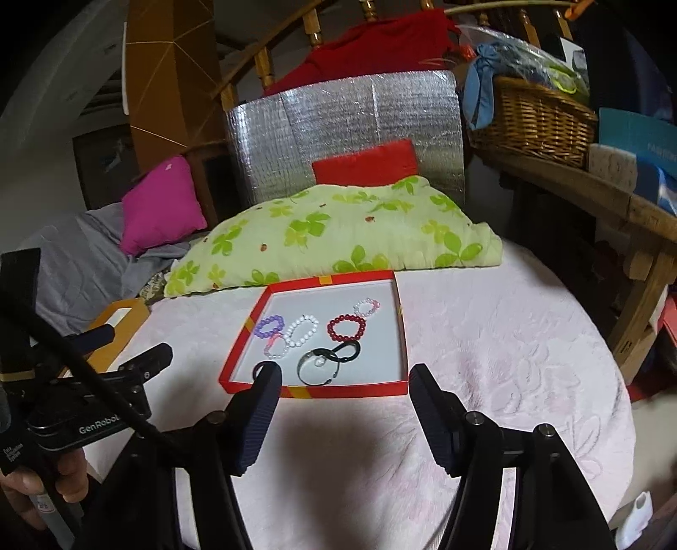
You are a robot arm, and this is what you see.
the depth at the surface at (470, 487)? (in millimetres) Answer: about 48 millimetres
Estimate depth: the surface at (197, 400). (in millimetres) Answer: about 342 millimetres
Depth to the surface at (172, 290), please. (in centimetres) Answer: about 64.4 centimetres
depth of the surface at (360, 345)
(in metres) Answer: about 0.386 metres
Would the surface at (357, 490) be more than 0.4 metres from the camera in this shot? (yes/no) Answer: no
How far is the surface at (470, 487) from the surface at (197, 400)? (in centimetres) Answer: about 41.1 centimetres
